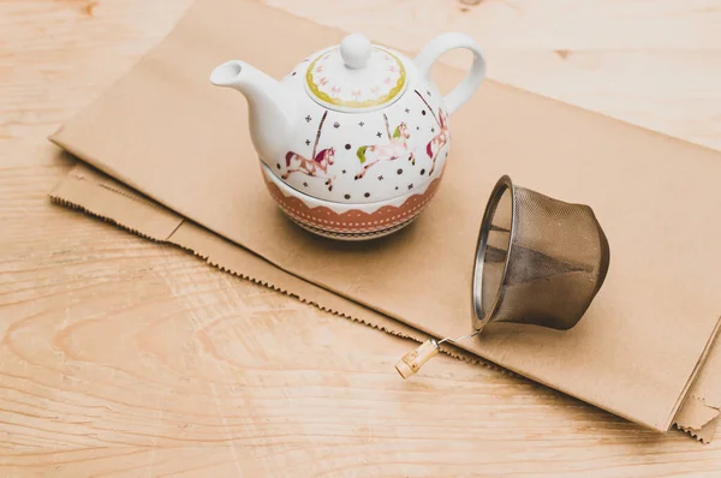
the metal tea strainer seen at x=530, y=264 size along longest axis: 14 centimetres
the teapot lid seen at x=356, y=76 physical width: 6 centimetres
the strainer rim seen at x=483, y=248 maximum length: 9 centimetres
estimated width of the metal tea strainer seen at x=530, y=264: 8 centimetres
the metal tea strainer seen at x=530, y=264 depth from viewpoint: 67 centimetres
